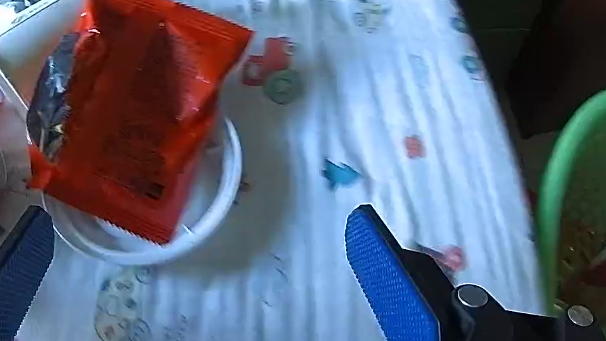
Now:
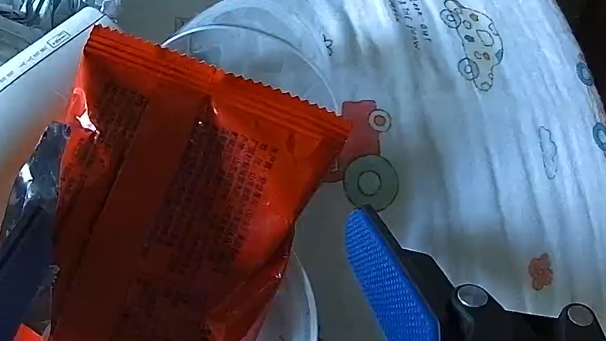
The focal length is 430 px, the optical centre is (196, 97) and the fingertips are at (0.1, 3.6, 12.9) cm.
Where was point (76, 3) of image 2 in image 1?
out of view
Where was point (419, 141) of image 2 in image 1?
[318, 61]
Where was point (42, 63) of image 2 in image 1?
out of view
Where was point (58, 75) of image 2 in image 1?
[73, 4]
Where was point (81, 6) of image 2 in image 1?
out of view
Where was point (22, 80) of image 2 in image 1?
[51, 7]
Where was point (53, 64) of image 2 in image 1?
out of view
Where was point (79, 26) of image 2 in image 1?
out of view
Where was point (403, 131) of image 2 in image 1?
[307, 54]
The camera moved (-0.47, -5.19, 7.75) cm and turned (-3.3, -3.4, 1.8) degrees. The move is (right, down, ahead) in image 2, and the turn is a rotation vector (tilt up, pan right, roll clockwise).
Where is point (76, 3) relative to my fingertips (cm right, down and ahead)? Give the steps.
Same point in image 1: out of view, so can't triangulate
Depth ≈ 19.5 cm
Right of the camera ≈ -5.7 cm
Down from the camera ≈ -4.5 cm
From the fingertips = (right, down, depth) - fingertips = (-5.7, -4.5, 19.5) - (0.1, 3.6, 12.9) = (-5.8, -8.1, 6.6) cm
If I closed now, would that point be between the fingertips? no
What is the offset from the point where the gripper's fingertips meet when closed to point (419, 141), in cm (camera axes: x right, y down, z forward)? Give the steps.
Same point in image 1: (318, 61)
Lens distortion: noticeable, but triangulation still works here
Without the rotation = (318, 61) rotated by (3.3, 3.4, -1.8) degrees = (345, 31)
Parallax in y = 31 - 141 = -110 px
Pixels from centre = 31 - 97 = -66 px
Depth = (focal length × move down - pixels from centre × move ahead) / parallax = (430 × (-5.19) - (-66) × 7.75) / (-110) = (-2231.7 - (-511.5)) / (-110) = -1720.2 / (-110) = 15.6 cm
Right of the camera ≈ 9.0 cm
Down from the camera ≈ 1.8 cm
From the fingertips = (right, down, depth) - fingertips = (9.0, 1.8, 15.6) - (0.1, 3.6, 12.9) = (8.9, -1.8, 2.7) cm
If I closed now, would that point be between the fingertips? no
